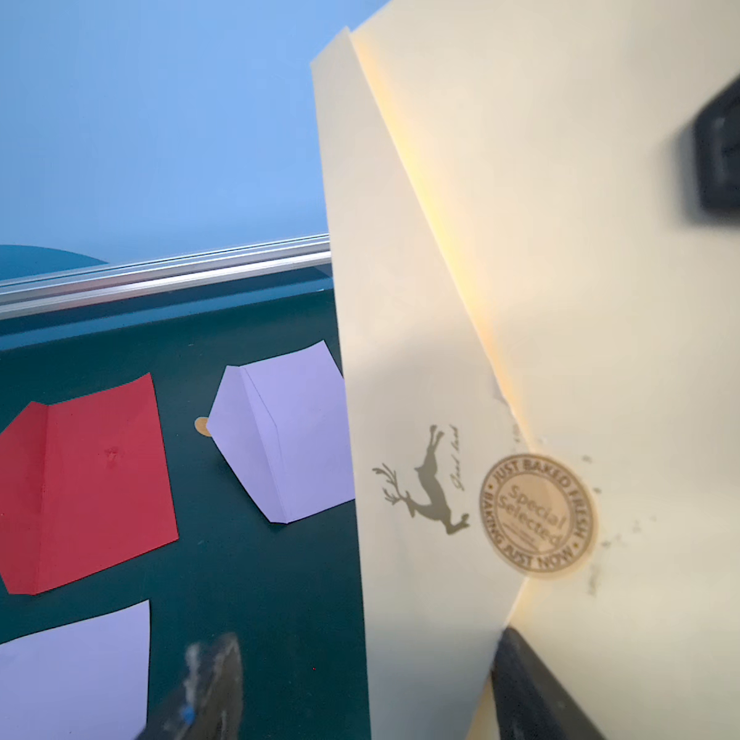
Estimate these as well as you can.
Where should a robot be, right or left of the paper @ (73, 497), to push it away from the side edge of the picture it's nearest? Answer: Left.
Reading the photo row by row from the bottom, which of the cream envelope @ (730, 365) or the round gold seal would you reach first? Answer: The round gold seal.
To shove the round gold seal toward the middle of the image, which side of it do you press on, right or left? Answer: Right.
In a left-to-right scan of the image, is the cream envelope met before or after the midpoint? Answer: After.
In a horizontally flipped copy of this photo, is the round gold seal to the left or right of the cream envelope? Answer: Right.
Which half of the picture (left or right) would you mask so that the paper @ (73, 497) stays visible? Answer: Right.
